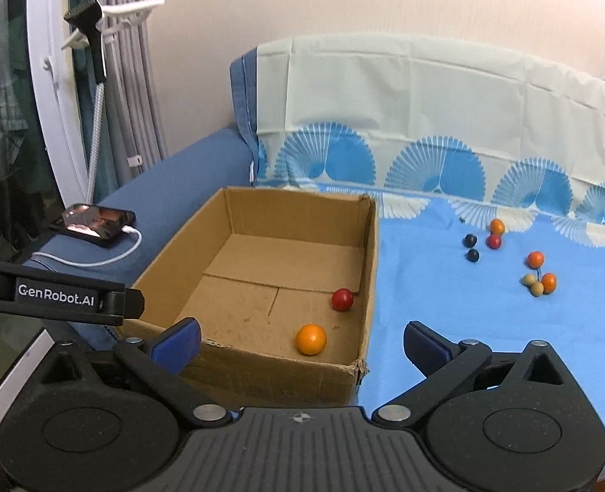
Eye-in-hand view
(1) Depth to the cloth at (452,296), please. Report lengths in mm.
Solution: 484 mm
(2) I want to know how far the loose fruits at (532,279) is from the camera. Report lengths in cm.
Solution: 47.4 cm
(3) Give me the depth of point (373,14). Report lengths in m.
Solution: 0.695 m
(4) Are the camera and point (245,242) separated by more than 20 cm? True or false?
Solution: true
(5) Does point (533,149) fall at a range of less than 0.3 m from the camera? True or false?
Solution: false
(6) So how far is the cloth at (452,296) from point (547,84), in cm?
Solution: 65.2 cm
